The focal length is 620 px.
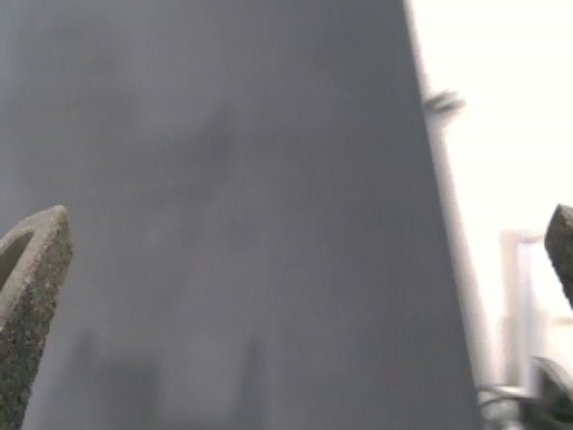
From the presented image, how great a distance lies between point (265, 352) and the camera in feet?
1.273

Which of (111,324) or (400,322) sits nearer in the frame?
(111,324)

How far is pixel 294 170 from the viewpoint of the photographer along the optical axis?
416 mm

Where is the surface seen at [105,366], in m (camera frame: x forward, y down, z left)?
(0.356, 0.090, 0.108)

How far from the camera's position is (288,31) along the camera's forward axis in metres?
0.434

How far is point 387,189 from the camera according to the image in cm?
43.6

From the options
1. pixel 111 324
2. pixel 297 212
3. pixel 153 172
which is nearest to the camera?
pixel 111 324

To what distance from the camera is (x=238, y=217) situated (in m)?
0.398

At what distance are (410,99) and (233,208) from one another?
156 millimetres

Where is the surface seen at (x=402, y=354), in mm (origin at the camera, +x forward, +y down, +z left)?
(416, 95, -77)

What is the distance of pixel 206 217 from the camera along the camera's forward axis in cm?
39.2

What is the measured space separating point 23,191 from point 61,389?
0.119 metres

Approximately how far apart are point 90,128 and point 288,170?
5.09 inches

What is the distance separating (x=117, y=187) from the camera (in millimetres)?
377

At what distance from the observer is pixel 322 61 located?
1.436ft

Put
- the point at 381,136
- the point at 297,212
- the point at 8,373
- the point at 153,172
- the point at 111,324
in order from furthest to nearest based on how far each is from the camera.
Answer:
the point at 381,136 > the point at 297,212 > the point at 153,172 > the point at 111,324 > the point at 8,373

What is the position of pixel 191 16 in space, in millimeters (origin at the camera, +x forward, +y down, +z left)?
(413, -131, 64)

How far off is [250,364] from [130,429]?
3.24 inches

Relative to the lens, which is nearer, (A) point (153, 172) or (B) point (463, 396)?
(A) point (153, 172)

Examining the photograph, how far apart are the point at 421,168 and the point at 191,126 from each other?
0.543 ft

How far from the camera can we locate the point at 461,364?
1.405ft

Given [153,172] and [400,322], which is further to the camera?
[400,322]

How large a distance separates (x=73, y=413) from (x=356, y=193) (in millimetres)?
230
